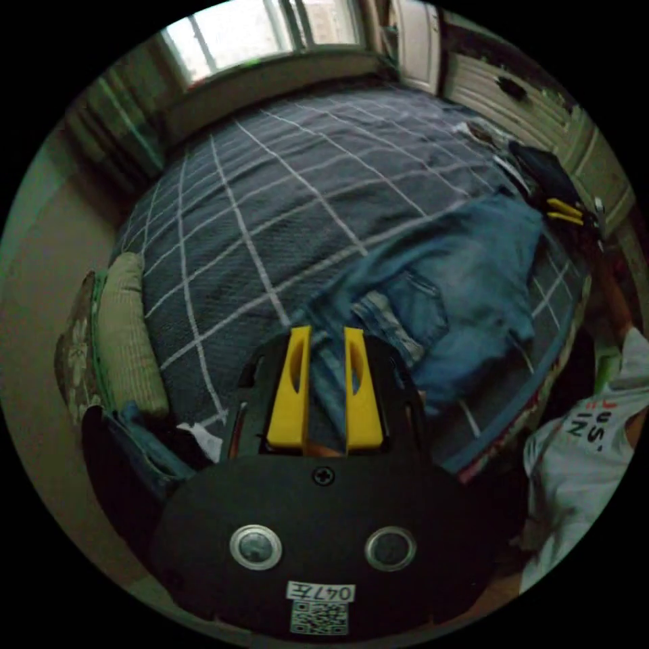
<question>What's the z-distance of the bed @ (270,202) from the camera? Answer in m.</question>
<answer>0.525 metres</answer>
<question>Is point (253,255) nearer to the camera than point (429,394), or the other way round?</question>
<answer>point (429,394)</answer>
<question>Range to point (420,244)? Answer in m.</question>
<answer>0.432 metres</answer>
